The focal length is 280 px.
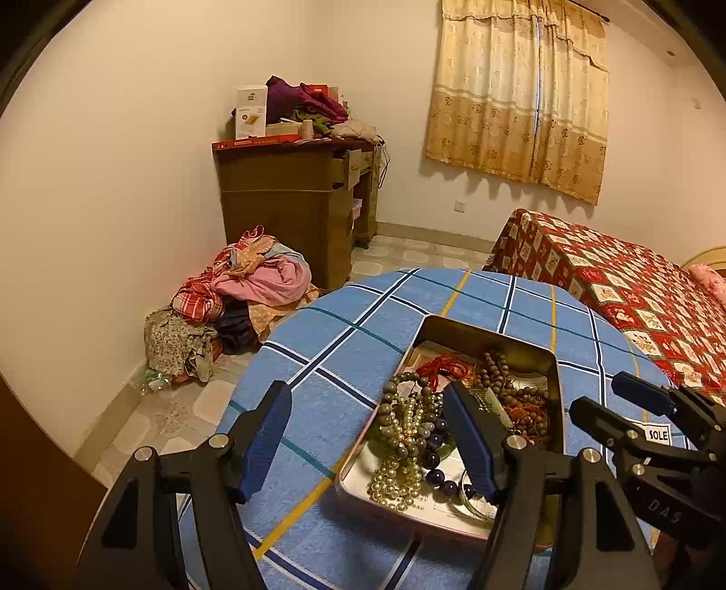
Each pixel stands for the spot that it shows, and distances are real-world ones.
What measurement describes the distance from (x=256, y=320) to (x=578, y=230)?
1466mm

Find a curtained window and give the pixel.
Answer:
(522,95)

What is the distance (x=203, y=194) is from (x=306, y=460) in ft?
4.052

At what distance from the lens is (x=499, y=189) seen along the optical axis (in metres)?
1.844

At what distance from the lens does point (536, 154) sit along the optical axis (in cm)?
152.8

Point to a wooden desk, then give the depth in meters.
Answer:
[295, 200], 1.081 meters

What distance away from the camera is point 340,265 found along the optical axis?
1.395 metres

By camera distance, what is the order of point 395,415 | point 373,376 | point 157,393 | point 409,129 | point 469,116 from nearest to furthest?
1. point 395,415
2. point 373,376
3. point 157,393
4. point 469,116
5. point 409,129

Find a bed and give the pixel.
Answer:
(626, 291)

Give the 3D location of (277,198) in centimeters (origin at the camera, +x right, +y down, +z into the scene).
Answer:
(-38.1, -49.3, 108.8)

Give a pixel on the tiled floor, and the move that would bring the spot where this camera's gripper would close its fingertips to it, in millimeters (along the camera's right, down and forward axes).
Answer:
(422, 254), offset (422, -466, 1893)

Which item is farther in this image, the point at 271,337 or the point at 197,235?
the point at 197,235

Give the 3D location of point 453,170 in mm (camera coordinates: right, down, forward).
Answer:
(670, -1083, 1855)

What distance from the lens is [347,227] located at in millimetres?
1349

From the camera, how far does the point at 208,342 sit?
3.134ft

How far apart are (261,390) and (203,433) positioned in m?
0.778

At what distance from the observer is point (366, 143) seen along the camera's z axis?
1334 millimetres

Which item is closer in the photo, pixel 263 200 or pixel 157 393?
pixel 157 393

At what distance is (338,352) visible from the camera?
276 millimetres

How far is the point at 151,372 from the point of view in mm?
802

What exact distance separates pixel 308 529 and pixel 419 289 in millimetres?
321
